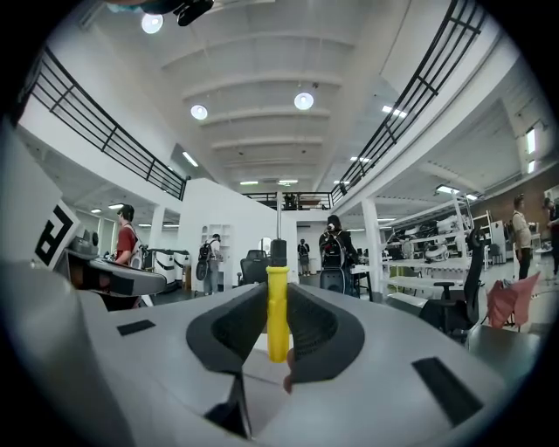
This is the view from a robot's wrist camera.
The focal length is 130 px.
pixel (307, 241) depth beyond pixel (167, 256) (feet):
9.0
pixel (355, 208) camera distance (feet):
11.9
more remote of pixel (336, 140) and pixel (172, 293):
pixel (336, 140)
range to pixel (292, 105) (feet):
12.2
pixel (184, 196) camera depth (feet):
12.7
